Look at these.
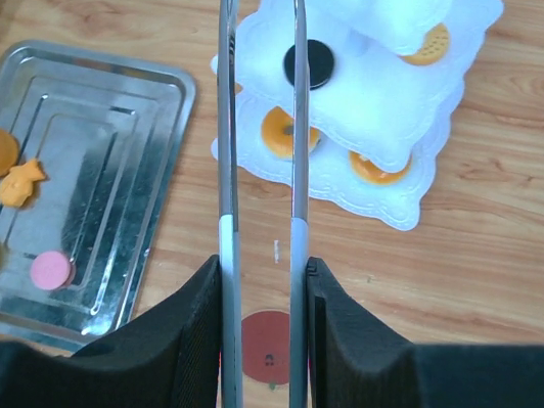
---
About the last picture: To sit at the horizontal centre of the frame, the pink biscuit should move right.
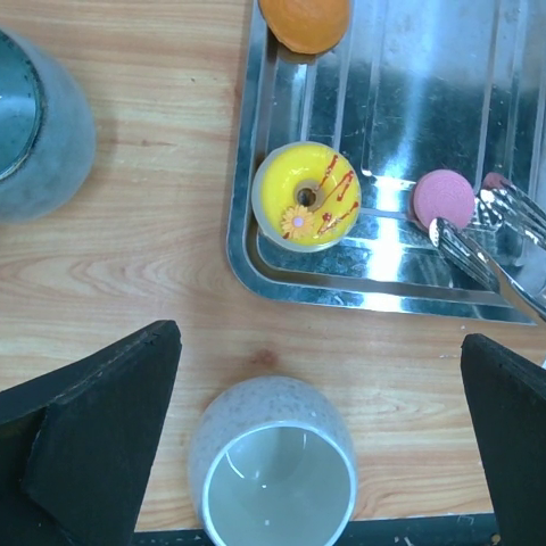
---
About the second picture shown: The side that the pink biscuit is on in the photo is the right.
